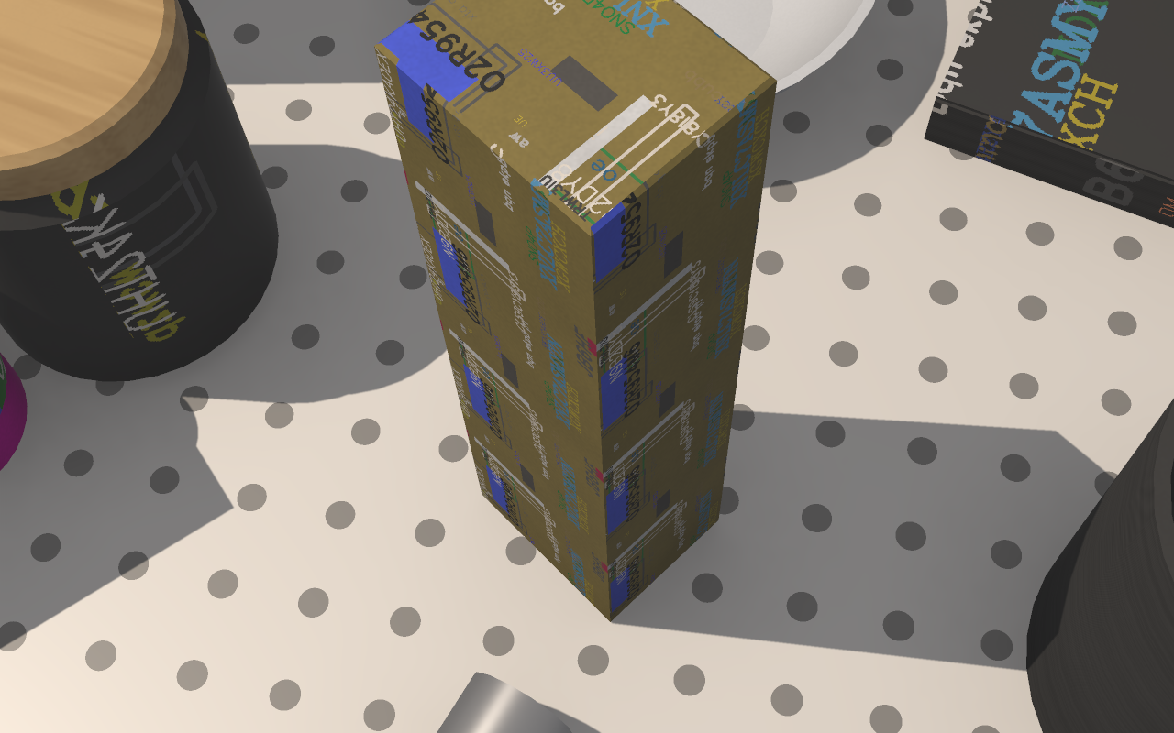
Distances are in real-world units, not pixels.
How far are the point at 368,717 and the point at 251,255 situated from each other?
120 mm

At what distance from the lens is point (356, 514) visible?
389 millimetres

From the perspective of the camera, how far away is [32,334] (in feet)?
1.258

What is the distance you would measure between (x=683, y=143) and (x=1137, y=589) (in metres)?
0.133

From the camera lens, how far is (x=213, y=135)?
0.356 metres

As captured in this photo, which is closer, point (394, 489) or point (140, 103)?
point (140, 103)

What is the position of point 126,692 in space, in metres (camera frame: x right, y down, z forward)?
(-0.110, 0.078, 0.371)

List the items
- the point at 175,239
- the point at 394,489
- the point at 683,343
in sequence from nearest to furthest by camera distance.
1. the point at 683,343
2. the point at 175,239
3. the point at 394,489

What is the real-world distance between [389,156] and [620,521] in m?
0.160

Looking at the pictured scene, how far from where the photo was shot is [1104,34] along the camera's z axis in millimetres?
425

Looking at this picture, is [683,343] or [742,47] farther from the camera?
[742,47]

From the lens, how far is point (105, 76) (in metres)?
0.327

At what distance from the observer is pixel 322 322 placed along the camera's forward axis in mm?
414

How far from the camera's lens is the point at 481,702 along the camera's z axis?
0.342 meters

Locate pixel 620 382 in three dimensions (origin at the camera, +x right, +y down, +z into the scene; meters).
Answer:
(0.006, 0.003, 0.263)

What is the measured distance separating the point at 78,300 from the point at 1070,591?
23.2 centimetres

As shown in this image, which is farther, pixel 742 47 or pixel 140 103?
pixel 742 47

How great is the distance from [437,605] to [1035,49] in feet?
0.718

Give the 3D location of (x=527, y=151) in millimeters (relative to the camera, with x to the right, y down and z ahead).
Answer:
(-8, -30, 219)

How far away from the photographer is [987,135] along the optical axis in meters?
0.420

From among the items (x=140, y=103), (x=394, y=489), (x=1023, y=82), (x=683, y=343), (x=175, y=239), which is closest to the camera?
(x=683, y=343)

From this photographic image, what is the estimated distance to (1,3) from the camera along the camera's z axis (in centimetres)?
33.6

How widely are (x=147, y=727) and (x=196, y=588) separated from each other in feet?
0.115
